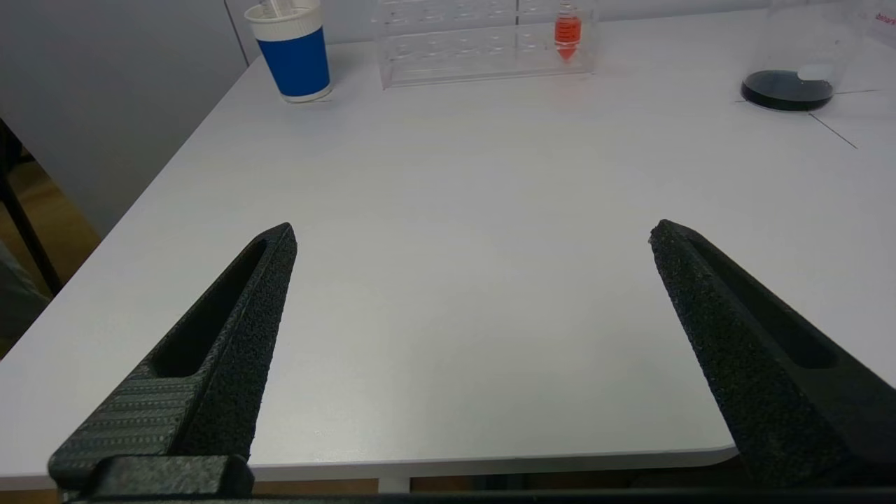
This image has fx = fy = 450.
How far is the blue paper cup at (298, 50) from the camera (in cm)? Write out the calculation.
Actual size ≈ 6.4 cm
Endpoints: (264, 56), (325, 47)
Size in the image = √((325 − 264)² + (56 − 47)²) = 62 px
Distance = focal length × actual size ÷ size in the image = 450 × 6.4 ÷ 62 = 46.5 cm
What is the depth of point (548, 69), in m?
0.505
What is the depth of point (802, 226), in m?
0.312
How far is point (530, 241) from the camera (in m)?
0.323
